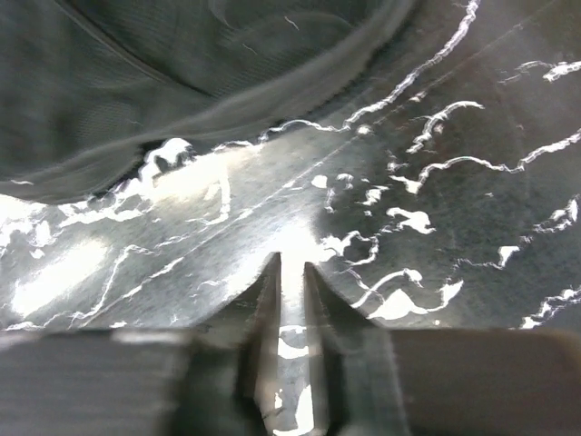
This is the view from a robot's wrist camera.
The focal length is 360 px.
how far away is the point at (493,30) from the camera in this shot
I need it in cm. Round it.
17 cm
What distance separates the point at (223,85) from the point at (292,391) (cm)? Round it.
18 cm
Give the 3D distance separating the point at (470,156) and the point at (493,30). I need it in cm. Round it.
6 cm
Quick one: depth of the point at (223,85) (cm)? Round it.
16 cm
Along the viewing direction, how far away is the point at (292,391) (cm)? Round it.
22 cm
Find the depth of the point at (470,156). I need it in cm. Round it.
18 cm
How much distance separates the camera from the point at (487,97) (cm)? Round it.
17 cm
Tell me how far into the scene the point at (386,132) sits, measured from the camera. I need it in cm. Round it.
19 cm
